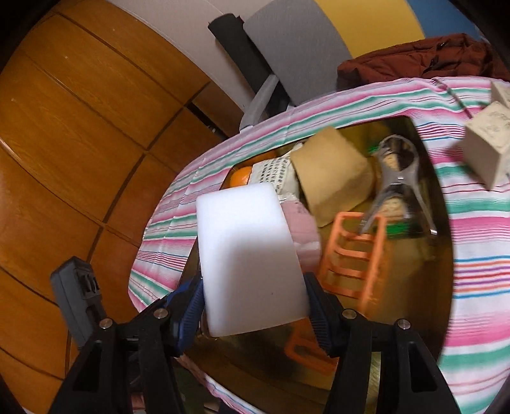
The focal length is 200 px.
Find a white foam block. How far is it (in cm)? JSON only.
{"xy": [254, 283], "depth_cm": 10.3}
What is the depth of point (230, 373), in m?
0.147
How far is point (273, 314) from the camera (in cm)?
9.7
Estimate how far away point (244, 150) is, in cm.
43.0
